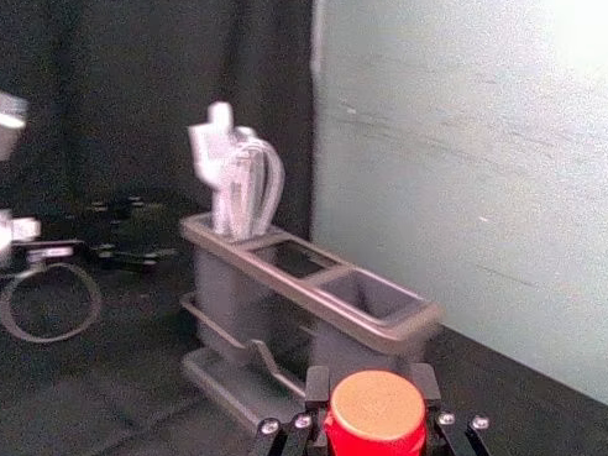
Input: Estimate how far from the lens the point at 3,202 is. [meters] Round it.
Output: 0.85 m
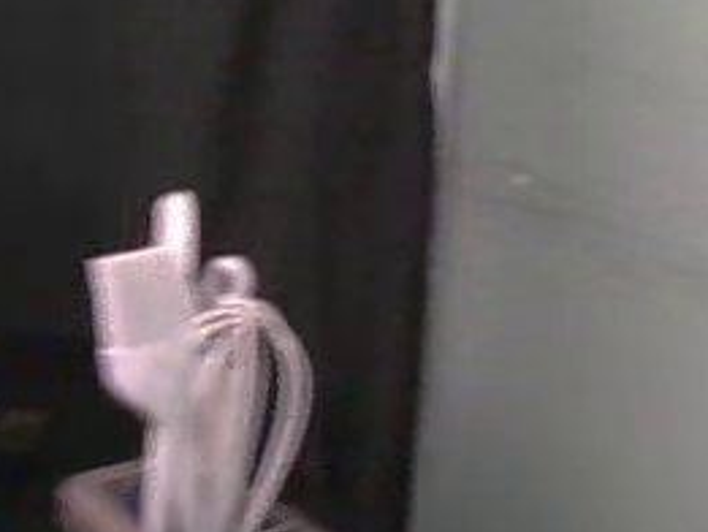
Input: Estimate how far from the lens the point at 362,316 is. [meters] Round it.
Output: 1.03 m
